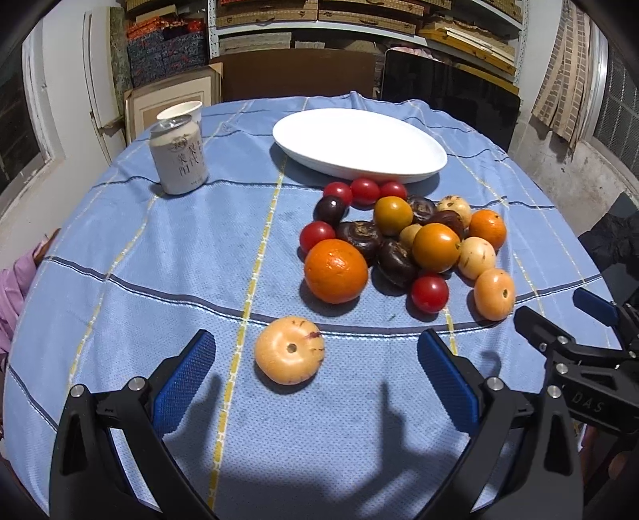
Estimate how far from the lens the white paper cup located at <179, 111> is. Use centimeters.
Somewhere near 27.3 centimeters.

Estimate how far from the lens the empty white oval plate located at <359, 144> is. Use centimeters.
Somewhere near 35.0 centimeters.

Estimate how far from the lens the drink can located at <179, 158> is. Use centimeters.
Somewhere near 22.7 centimeters.

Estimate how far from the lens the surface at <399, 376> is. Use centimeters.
Somewhere near 14.5 centimeters.

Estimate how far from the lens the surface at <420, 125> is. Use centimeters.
Somewhere near 46.7 centimeters.

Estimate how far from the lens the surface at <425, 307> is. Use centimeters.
Somewhere near 16.5 centimeters.

